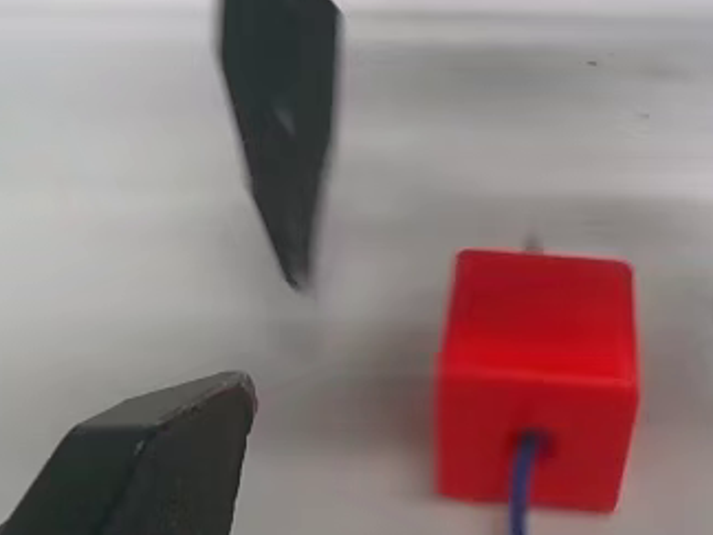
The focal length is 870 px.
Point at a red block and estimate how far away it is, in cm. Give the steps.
Pixel: (540, 359)
Endpoints: (438, 371), (637, 388)
Size in pixels = sqrt((637 - 438)^2 + (388 - 371)^2) = 200 px
Physical size: about 2.8 cm
Distance = focal length * physical size / size in pixels = 870 * 2.8 / 200 = 12.2 cm
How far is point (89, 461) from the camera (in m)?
0.073
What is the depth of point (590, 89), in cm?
25.0
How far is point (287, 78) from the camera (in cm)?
14.2
